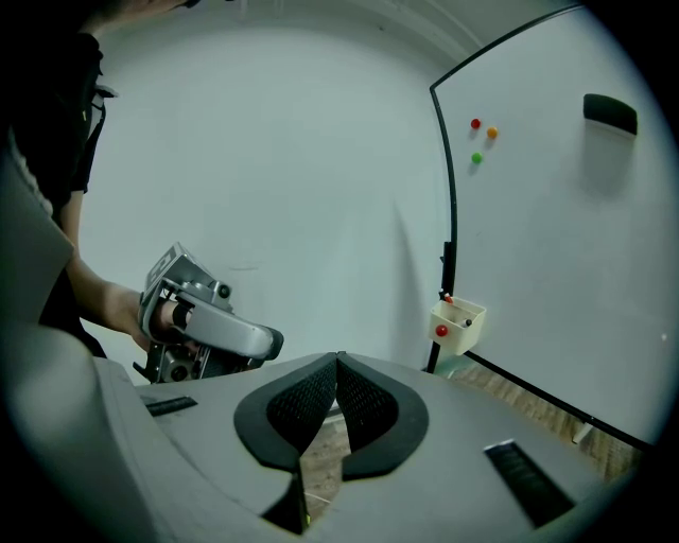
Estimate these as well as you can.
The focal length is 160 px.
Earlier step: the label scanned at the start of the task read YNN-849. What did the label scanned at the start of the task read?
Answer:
The label scanned at the start read YNN-849.
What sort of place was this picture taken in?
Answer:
A plain indoor room with pale walls
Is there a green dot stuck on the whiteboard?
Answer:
Yes, there is a green dot on the whiteboard.
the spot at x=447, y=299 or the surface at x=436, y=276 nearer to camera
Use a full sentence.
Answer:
Of the spot at x=447, y=299 and the surface at x=436, y=276, the lower depth value goes to the spot at x=447, y=299.
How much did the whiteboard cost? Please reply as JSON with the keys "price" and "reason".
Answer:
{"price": null, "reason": "The photo does not show what the whiteboard cost."}
